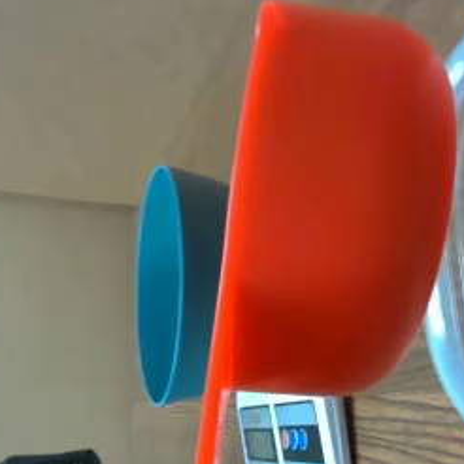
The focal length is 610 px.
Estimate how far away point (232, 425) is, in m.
0.583
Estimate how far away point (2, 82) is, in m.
0.733
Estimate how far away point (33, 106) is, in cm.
79.0
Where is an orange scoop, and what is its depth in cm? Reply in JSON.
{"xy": [342, 174], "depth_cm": 9.4}
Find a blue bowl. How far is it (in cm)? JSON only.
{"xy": [183, 217], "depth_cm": 35.6}
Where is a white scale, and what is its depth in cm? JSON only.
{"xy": [293, 423], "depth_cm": 39.8}
